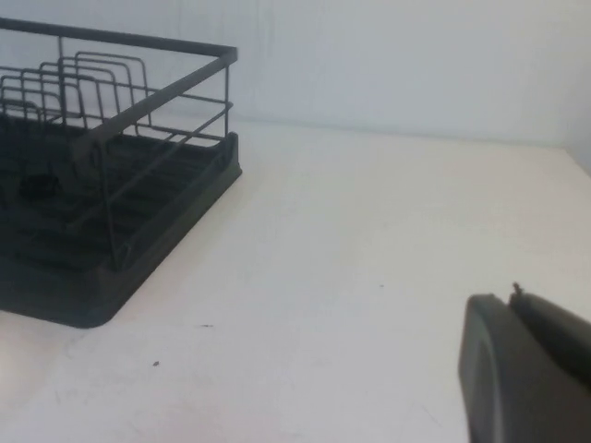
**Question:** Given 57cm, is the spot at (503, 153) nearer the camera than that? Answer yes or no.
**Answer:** no

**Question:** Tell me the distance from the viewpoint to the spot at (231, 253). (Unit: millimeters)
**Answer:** 474mm, roughly.

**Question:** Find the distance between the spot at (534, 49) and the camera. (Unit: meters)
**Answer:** I'd say 0.692m.

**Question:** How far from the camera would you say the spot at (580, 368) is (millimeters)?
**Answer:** Approximately 85mm.

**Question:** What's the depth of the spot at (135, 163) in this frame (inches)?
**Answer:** Maybe 21.8in.

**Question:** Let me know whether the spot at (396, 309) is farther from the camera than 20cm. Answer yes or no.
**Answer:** yes

